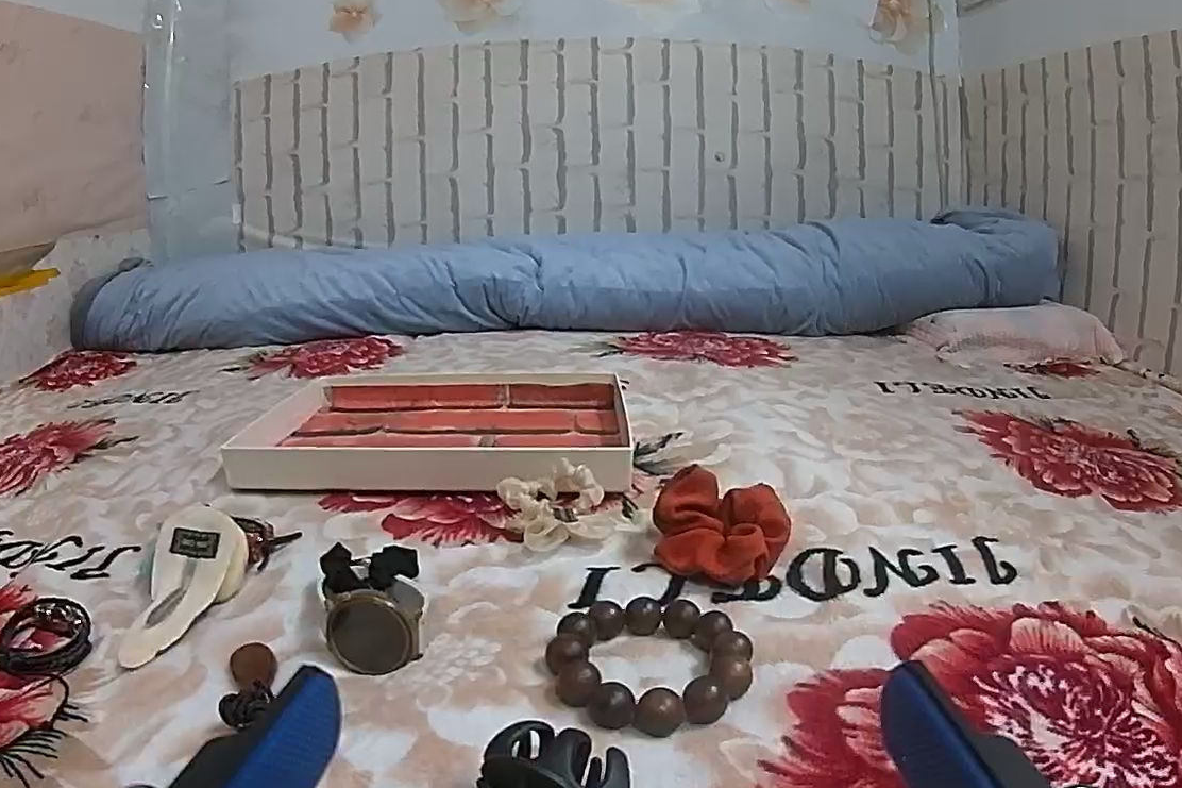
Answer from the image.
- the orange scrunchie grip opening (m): 0.081
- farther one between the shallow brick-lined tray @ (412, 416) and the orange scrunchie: shallow brick-lined tray
